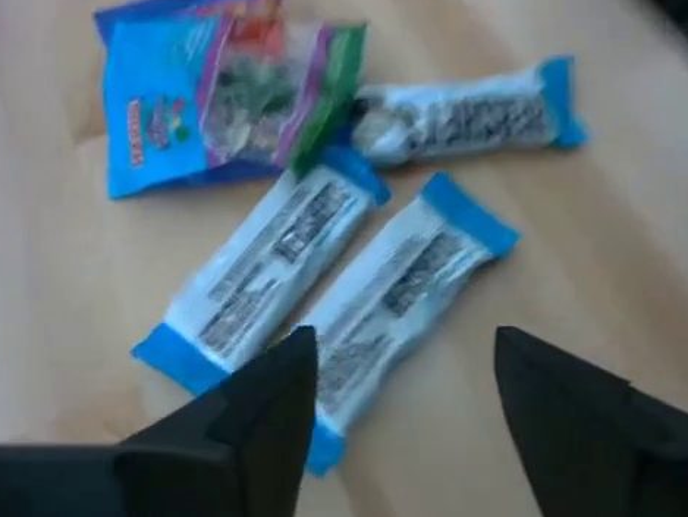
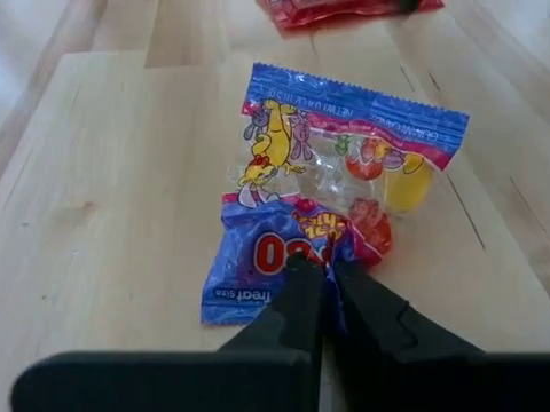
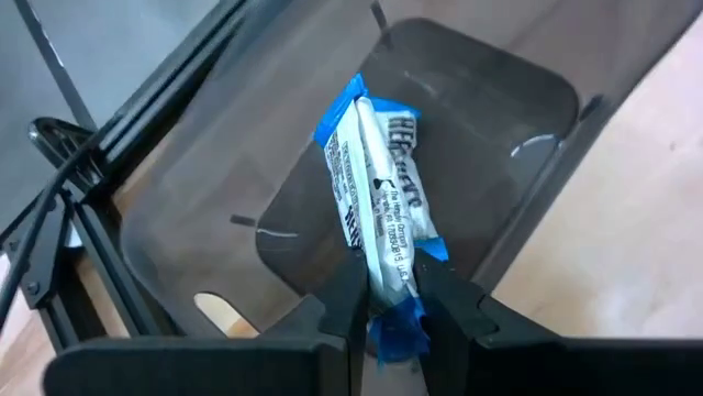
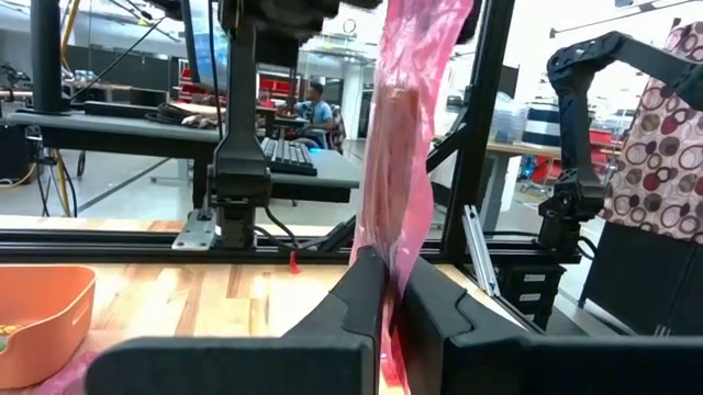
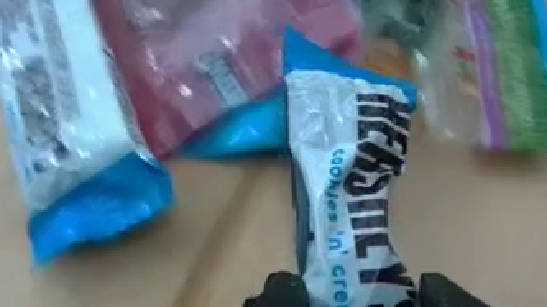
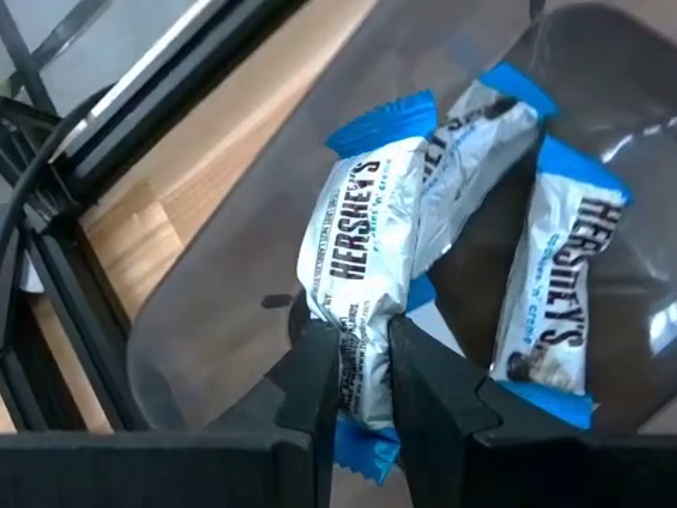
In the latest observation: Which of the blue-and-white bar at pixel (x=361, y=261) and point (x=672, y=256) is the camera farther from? Point (x=672, y=256) is further away.
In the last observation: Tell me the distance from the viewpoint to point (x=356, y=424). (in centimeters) 9.9 centimeters.
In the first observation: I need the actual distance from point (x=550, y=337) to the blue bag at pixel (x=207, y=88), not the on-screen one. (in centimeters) Estimated: 13.4 centimeters.
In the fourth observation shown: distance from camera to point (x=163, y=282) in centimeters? It's 44.4 centimeters away.
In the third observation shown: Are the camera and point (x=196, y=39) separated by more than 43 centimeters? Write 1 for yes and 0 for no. 0
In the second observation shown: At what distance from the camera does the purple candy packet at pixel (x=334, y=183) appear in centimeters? I'd estimate 10.9 centimeters.
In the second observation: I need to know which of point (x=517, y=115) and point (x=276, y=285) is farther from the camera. That would be point (x=517, y=115).
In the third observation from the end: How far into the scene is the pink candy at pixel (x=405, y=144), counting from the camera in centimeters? 9.1 centimeters or so.
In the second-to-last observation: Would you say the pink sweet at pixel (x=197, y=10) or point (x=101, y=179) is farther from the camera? The pink sweet at pixel (x=197, y=10) is more distant.
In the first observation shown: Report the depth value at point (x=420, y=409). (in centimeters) Its depth is about 13.6 centimeters.
